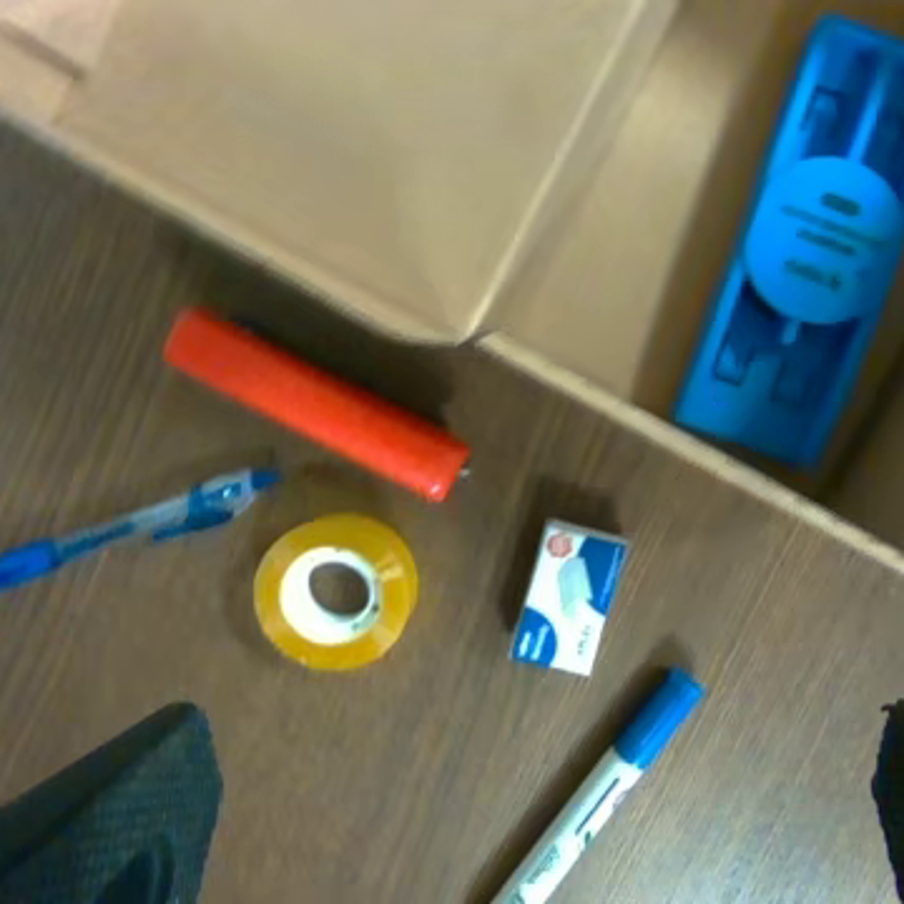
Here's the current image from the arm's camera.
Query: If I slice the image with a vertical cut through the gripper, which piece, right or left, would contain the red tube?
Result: left
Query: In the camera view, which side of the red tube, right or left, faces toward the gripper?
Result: right
